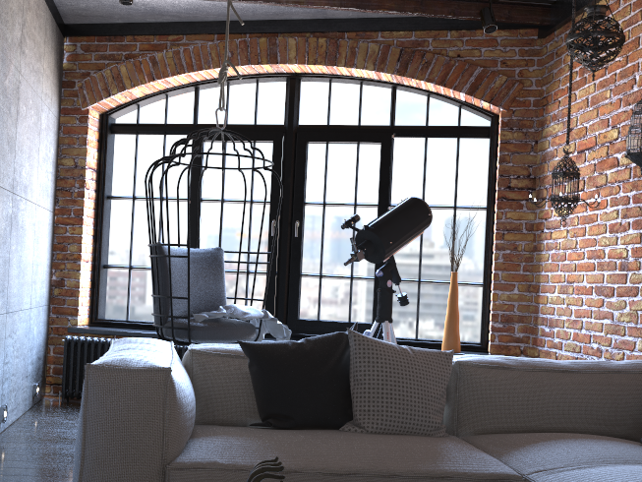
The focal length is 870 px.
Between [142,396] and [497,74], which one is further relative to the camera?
[497,74]

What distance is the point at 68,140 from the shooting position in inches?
247

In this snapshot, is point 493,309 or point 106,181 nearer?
point 493,309

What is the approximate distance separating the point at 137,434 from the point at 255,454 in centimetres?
39

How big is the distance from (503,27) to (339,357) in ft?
11.0

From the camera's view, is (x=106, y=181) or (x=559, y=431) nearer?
(x=559, y=431)

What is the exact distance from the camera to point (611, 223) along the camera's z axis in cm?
474

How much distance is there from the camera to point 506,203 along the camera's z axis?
579 centimetres

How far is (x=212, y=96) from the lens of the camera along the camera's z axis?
4419cm

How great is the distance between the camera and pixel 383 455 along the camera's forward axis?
2.79 meters

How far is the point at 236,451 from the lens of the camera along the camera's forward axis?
2.72 m

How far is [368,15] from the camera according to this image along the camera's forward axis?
5909mm

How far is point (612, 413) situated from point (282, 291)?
10.2 feet

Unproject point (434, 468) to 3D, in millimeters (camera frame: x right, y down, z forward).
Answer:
(350, 708, 2726)

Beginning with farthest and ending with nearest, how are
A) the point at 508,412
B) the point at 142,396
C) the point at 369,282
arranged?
the point at 369,282 > the point at 508,412 > the point at 142,396

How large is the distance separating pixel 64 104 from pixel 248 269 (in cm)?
181

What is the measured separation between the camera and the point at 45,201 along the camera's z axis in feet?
19.1

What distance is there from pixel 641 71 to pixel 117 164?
133ft

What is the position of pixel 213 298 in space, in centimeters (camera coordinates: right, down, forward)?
(-60, 32, 482)

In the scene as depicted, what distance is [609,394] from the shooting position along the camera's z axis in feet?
11.5

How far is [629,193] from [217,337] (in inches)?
87.4

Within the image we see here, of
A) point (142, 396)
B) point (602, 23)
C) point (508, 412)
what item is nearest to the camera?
point (142, 396)

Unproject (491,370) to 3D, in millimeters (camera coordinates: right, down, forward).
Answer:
(669, 512, 3498)
